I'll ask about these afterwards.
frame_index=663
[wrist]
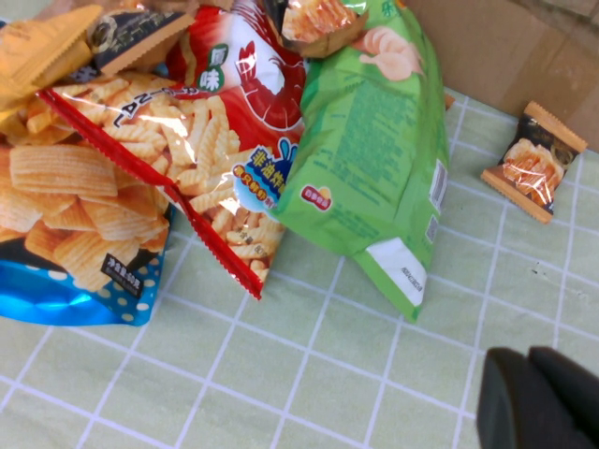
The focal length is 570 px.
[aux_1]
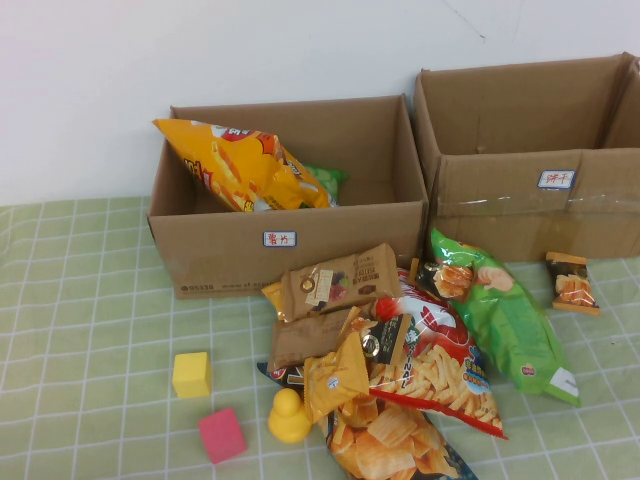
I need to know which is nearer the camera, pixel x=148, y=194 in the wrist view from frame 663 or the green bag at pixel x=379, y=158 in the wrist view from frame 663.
green bag at pixel x=379, y=158 in the wrist view from frame 663
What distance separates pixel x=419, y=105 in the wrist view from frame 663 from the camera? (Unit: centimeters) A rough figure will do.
33
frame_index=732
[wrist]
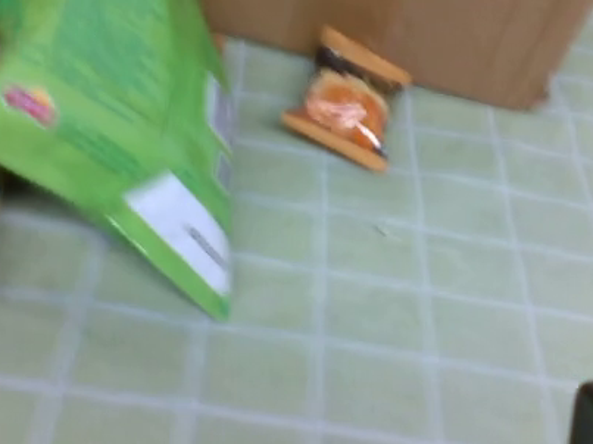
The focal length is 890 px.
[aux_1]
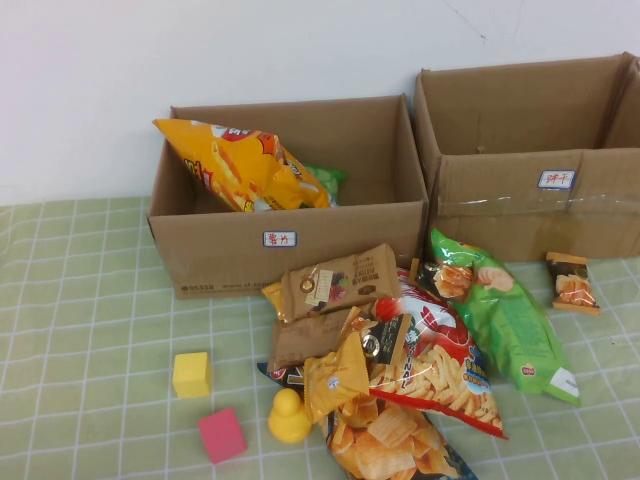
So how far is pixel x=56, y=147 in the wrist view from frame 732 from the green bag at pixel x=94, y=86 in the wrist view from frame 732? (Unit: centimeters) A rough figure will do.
3
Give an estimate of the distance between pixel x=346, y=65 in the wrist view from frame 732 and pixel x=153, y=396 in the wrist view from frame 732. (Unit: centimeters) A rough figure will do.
24
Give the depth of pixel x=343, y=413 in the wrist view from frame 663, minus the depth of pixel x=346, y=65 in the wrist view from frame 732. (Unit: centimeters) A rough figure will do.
-17
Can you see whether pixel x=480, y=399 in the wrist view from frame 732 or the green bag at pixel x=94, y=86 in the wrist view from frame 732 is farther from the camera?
pixel x=480, y=399 in the wrist view from frame 732
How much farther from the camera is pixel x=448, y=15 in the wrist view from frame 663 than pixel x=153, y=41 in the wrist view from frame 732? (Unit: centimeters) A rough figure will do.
8
